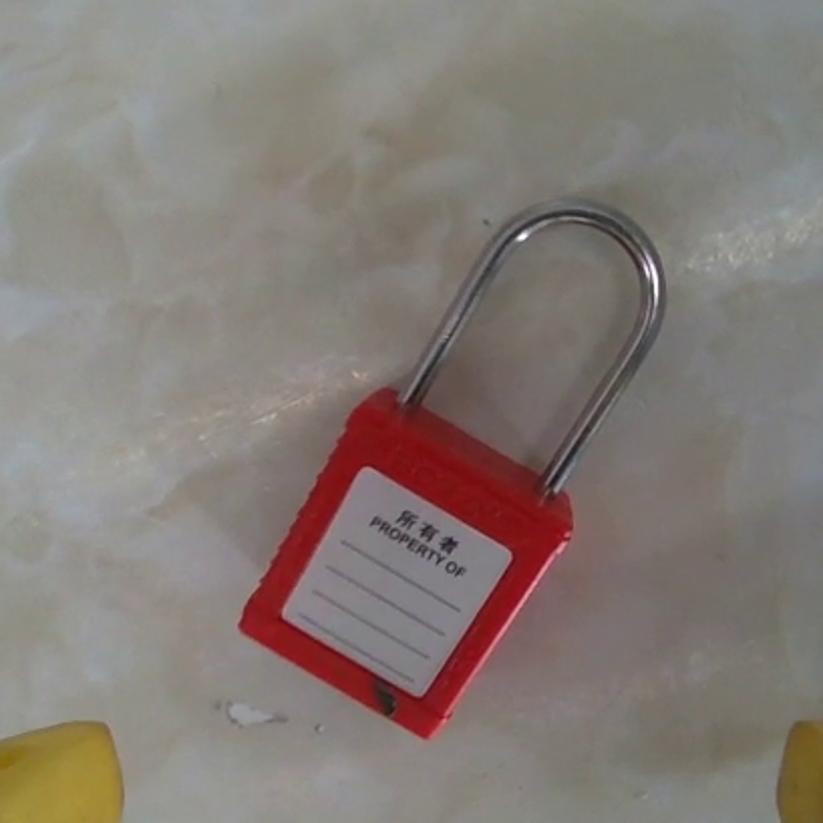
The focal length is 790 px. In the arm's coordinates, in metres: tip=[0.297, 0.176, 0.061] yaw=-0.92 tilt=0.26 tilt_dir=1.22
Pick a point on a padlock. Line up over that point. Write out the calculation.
Padlock: pixel (425, 536)
Going straight down, the gripper lands at: (479, 636)
Offset right in the image ≈ -0.008 m
Offset up in the image ≈ 0.016 m
Image right, in the arm's axes = (cos(yaw), sin(yaw)) = (cos(-0.92), sin(-0.92)) = (0.606, -0.796)
Image up, in the arm's axes = (-sin(yaw), cos(yaw)) = (0.796, 0.606)
Move = offset right × image right + offset up × image up = -0.008 × (0.606, -0.796) + 0.016 × (0.796, 0.606) = (0.008, 0.016) m
Target = tip + move = (0.297, 0.176) + (0.008, 0.016) = (0.305, 0.192) m
Distance to move = √(0.008² + 0.016²) = 0.018 m
Lined up to begin with (within 0.02 m)? 0.018 < 0.02, so yes
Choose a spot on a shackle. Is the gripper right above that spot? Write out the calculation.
Shackle: pixel (602, 218)
Going straight down, the gripper lands at: (479, 636)
Offset right in the image ≈ 0.018 m
Offset up in the image ≈ 0.065 m
Image right, in the arm's axes = (cos(yaw), sin(yaw)) = (cos(-0.92), sin(-0.92)) = (0.606, -0.796)
Image up, in the arm's axes = (-sin(yaw), cos(yaw)) = (0.796, 0.606)
Move = offset right × image right + offset up × image up = 0.018 × (0.606, -0.796) + 0.065 × (0.796, 0.606) = (0.063, 0.025) m
Target = tip + move = (0.297, 0.176) + (0.063, 0.025) = (0.360, 0.201) m
Distance to move = √(0.063² + 0.025²) = 0.068 m
Lined up (within 0.02 m)? 0.068 ≥ 0.02, so no
